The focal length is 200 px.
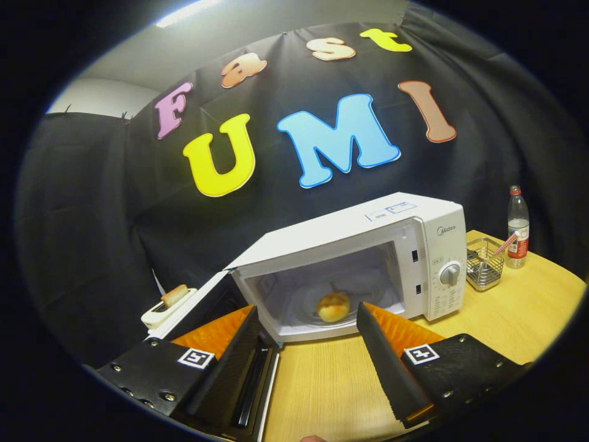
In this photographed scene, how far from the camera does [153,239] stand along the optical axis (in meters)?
0.77

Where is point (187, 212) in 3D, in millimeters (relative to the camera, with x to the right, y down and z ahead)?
(-434, -42, 734)

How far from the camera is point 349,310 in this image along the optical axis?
343 millimetres

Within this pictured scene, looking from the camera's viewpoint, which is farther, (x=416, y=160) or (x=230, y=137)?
(x=230, y=137)

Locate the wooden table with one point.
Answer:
(510, 319)

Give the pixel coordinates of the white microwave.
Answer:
(388, 245)

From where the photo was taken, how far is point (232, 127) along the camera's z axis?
0.66 meters

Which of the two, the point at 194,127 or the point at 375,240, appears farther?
the point at 194,127

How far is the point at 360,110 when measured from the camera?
1.774 ft

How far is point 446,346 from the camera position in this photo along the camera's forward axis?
0.05 metres

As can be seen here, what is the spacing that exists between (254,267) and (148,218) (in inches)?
31.13

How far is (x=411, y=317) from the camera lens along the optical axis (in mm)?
268

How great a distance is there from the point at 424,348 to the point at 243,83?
96.1cm

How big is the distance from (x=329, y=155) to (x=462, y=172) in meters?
0.46

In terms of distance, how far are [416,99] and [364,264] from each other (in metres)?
0.65

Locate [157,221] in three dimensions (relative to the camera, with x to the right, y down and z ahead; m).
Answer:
(-0.615, -0.003, 0.754)

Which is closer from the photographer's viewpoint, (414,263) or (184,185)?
(414,263)

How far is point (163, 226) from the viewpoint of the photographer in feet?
2.47

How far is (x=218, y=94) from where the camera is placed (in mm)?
659
